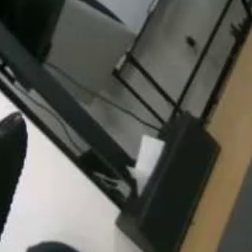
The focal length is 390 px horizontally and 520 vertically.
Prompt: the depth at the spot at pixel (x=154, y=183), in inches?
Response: 28.2in.

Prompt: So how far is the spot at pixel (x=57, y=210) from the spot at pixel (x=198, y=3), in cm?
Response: 281.5cm.

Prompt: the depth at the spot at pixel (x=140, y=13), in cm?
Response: 284.8cm.

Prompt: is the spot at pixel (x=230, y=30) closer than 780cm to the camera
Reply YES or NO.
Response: YES.

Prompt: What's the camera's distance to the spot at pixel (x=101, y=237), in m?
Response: 0.787m.

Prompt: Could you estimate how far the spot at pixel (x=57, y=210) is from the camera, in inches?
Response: 30.1in.

